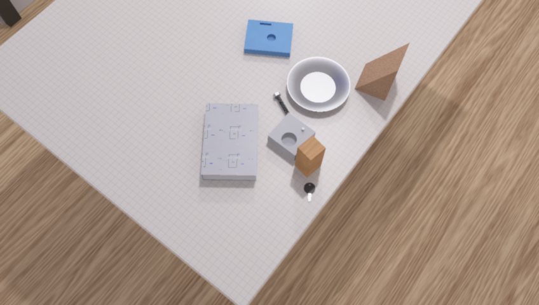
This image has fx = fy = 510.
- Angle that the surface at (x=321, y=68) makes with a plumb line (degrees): 62
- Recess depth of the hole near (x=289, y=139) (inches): 0.5
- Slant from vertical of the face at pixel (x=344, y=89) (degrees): 62
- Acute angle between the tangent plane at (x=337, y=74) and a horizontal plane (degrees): 28
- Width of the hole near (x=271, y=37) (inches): 0.9
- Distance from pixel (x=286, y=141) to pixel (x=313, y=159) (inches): 4.8
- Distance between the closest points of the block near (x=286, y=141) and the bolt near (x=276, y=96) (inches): 0.3
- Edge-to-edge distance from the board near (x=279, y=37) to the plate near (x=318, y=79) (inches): 1.3
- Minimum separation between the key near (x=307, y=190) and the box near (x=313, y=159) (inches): 0.5
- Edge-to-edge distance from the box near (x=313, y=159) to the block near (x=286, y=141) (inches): 0.3
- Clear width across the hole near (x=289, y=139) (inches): 1.4
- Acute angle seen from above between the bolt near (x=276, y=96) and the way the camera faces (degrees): 29
